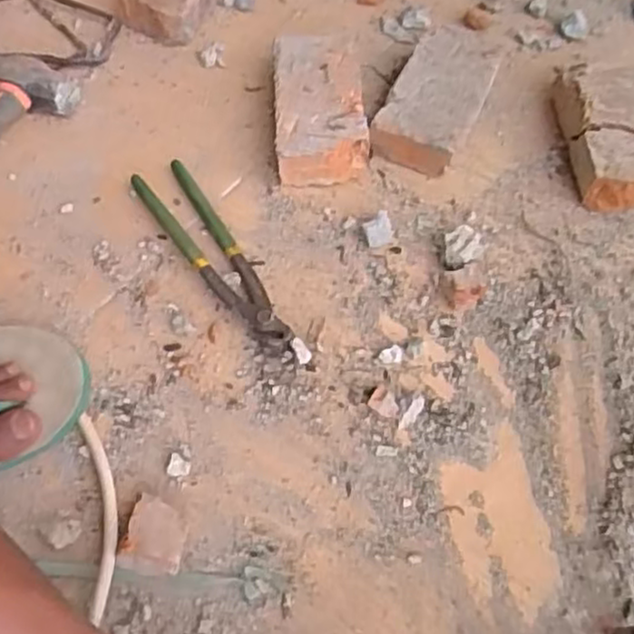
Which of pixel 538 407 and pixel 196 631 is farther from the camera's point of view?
pixel 538 407

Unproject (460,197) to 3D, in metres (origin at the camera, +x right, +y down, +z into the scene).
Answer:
(0.131, -0.109, 0.638)

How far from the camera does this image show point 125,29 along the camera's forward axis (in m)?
0.74

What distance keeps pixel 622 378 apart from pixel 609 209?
0.17m

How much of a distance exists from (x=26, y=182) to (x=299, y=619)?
0.44 meters

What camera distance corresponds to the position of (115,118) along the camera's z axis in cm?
68.5

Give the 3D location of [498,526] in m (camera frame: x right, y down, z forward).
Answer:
(0.125, 0.144, 0.483)

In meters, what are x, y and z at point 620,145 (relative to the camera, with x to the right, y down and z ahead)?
(0.268, -0.151, 0.614)

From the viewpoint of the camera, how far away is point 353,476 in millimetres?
502

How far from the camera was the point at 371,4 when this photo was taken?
786mm

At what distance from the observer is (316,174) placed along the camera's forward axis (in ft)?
2.07

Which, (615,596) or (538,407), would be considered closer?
(615,596)

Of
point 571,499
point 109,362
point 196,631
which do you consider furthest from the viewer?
point 109,362

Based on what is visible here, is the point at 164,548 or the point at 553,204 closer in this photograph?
the point at 164,548

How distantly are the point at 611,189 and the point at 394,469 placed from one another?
1.032 feet

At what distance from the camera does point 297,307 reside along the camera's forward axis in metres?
0.58

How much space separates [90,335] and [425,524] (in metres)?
0.29

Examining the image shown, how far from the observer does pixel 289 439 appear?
517mm

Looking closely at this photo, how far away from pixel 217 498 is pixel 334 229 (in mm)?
252

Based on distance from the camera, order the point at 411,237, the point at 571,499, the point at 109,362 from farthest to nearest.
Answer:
the point at 411,237
the point at 109,362
the point at 571,499

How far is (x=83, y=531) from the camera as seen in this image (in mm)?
476

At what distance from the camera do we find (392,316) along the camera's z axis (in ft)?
1.88

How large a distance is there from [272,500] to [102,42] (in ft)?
1.70
